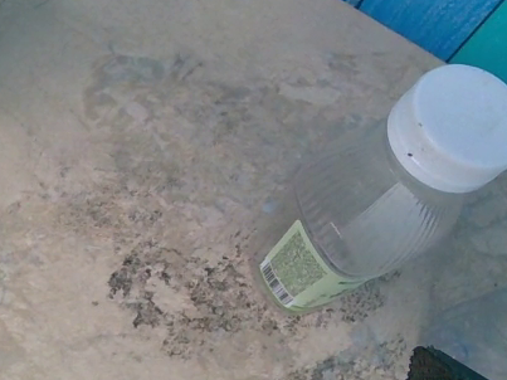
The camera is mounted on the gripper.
Someone told to hand over the left one of the white cap at pixel column 459, row 127 and the taller bottle at pixel column 356, row 225, as seen in this photo, gives the white cap at pixel column 459, row 127. Was that wrong? -> Yes.
If this photo were flipped left-to-right, would the taller bottle at pixel column 356, row 225 appear to the right or left of the white cap at pixel column 459, row 127? -> Right.
